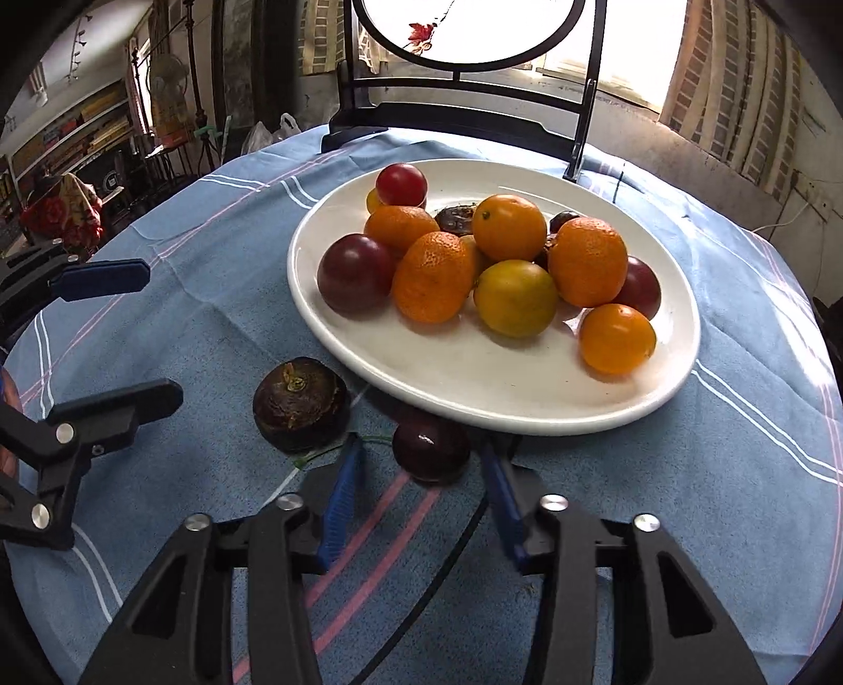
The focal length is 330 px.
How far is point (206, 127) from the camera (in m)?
1.07
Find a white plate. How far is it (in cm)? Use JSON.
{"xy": [680, 364], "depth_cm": 11.9}
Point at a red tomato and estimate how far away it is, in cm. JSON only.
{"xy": [402, 185], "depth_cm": 16.8}
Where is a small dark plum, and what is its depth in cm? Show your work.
Location: (431, 447)
Edges: (393, 437), (467, 464)
Size in the image = sqrt((467 - 393)**2 + (464 - 437)**2) = 79 px
True size ~ 2.8 cm
Distance = focal length * true size / size in the image = 330 * 2.8 / 79 = 11.7 cm
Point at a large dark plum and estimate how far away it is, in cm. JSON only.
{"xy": [356, 274], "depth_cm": 14.2}
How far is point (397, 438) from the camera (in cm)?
11.3
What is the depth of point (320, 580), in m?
0.10
